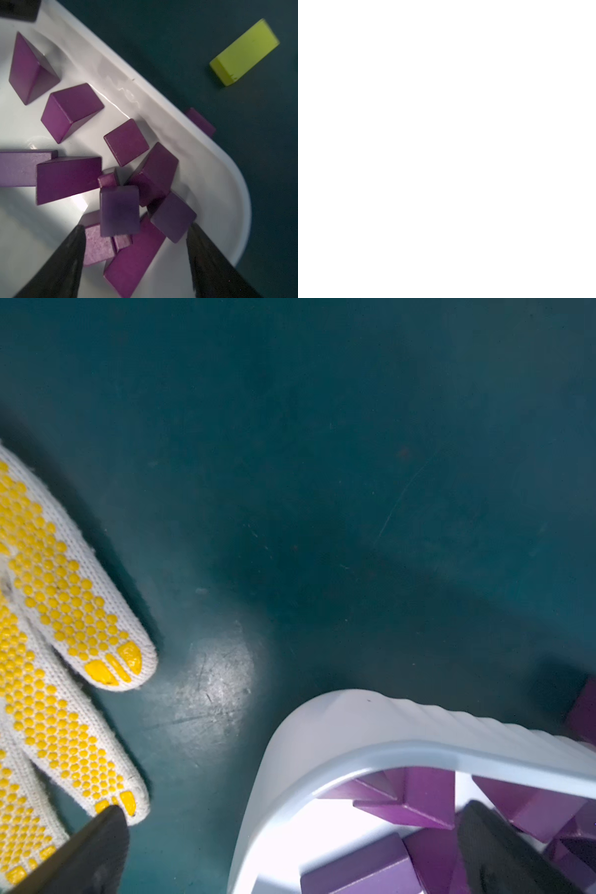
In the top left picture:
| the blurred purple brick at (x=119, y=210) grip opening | 3.0 centimeters. |
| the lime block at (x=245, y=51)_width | 3.0 centimeters. |
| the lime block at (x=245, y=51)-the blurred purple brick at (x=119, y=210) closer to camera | The blurred purple brick. |
